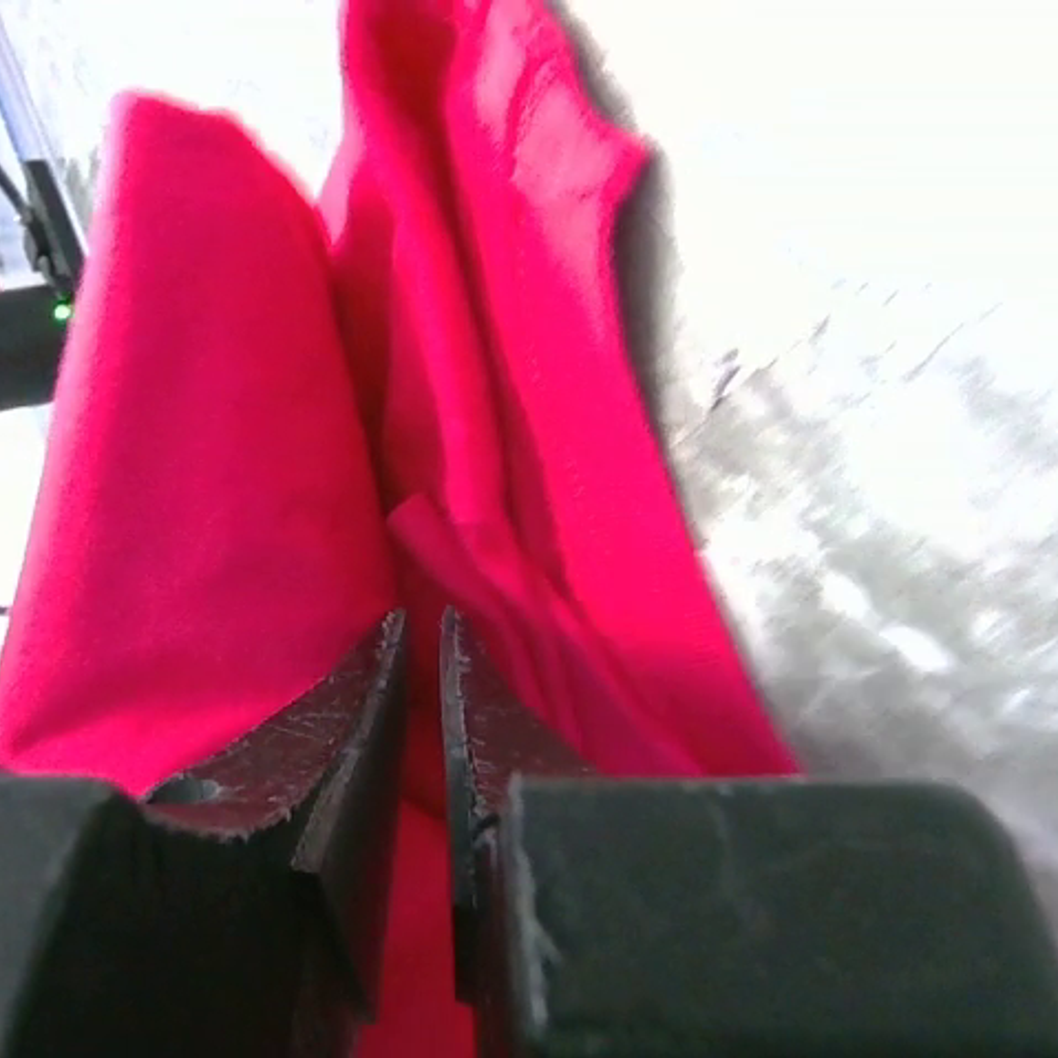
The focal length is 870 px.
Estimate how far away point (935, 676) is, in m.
0.103
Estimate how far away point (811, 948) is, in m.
0.030
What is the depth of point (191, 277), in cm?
13.4
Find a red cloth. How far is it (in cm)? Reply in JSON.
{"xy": [268, 369], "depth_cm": 14.3}
